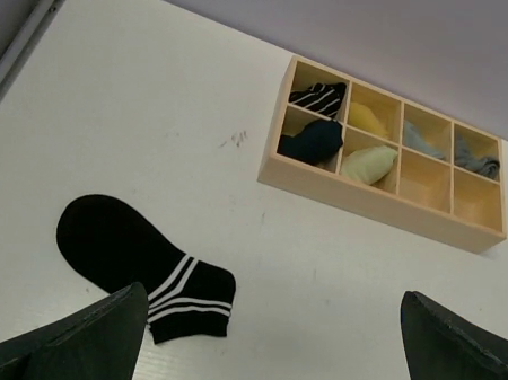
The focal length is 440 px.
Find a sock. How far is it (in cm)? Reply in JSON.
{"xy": [107, 242], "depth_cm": 44.0}
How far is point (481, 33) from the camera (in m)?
0.54
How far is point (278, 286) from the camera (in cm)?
48.1
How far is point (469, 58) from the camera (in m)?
0.57
